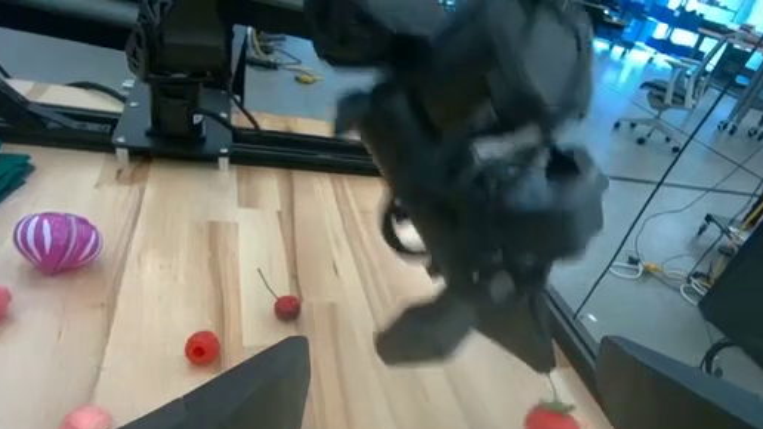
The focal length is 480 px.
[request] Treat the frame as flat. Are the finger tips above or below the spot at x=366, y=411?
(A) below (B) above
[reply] B
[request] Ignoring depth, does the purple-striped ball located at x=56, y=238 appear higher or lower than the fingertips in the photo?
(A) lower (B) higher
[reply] B
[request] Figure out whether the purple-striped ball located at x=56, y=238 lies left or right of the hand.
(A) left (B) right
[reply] A
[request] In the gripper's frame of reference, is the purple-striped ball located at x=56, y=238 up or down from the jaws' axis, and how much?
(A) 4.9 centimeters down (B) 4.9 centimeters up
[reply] A
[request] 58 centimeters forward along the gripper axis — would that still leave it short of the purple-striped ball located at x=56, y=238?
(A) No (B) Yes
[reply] A
